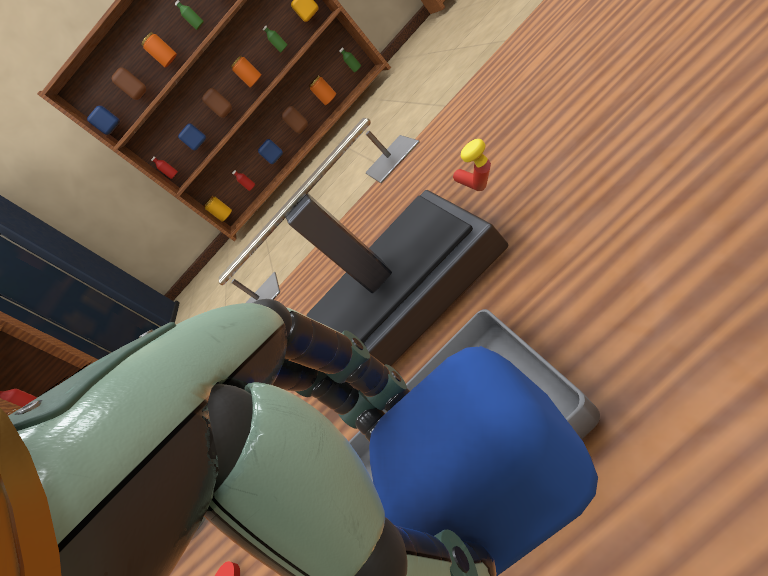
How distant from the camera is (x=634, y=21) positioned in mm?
569

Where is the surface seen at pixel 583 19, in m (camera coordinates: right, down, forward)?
(0.307, -0.413, 0.671)

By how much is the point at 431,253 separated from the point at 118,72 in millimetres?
4887

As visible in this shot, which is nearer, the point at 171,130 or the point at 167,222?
the point at 171,130

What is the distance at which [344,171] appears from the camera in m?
3.83

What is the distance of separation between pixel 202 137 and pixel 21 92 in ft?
6.03

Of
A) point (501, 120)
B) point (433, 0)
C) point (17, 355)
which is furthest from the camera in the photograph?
point (433, 0)

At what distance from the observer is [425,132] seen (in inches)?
33.30

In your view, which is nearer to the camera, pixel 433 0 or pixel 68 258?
pixel 68 258

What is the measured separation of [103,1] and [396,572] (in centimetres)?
586.0

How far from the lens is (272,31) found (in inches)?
172.80

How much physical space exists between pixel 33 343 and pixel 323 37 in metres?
4.04

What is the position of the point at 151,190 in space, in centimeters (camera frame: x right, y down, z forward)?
(-274.3, -115.0, 514.2)

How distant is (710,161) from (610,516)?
0.30m

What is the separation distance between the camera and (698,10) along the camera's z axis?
492mm

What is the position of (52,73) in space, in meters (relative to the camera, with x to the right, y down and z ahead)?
(-3.378, -2.186, 4.441)

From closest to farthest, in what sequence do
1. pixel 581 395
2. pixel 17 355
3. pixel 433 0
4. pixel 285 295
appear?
pixel 581 395 < pixel 285 295 < pixel 17 355 < pixel 433 0

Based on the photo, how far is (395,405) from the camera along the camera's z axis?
149 millimetres

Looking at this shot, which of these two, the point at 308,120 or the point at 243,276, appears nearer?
the point at 243,276

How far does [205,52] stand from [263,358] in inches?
208.24

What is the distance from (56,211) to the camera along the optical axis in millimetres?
4937

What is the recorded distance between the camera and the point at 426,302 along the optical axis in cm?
46.9

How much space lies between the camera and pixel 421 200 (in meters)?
0.58
